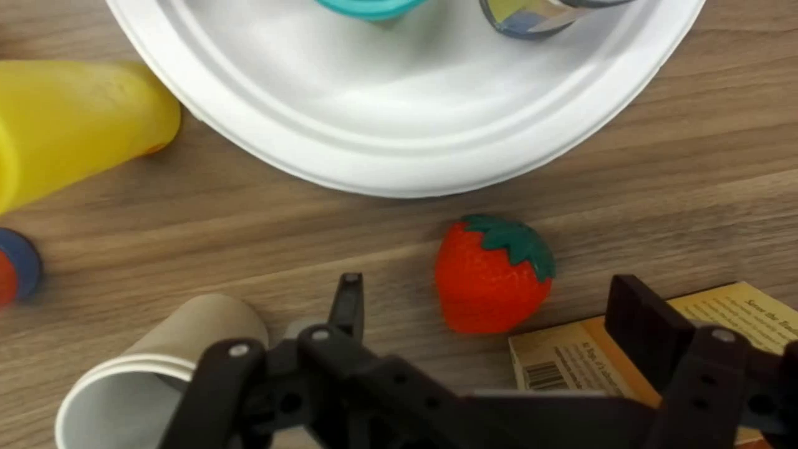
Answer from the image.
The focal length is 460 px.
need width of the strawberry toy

My estimate is 45 mm.

